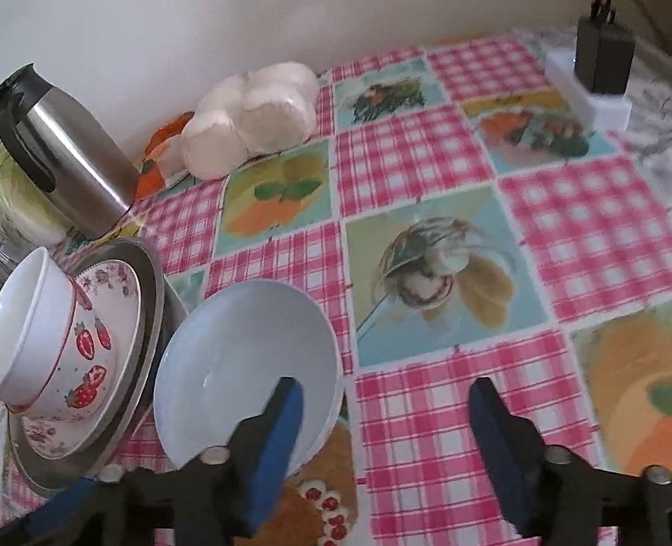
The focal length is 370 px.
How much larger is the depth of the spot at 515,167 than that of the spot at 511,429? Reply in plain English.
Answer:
About 17 centimeters.
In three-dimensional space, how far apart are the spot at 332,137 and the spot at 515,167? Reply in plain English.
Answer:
Around 18 centimeters, point to point.
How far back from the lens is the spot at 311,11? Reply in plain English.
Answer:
41 centimeters, roughly.
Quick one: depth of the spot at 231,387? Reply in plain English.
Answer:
20 centimeters from the camera.
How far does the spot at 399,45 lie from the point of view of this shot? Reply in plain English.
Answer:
Somewhere near 45 centimeters.
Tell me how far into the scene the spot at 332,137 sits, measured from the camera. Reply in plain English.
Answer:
35 centimeters from the camera.
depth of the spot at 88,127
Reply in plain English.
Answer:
37 centimeters.
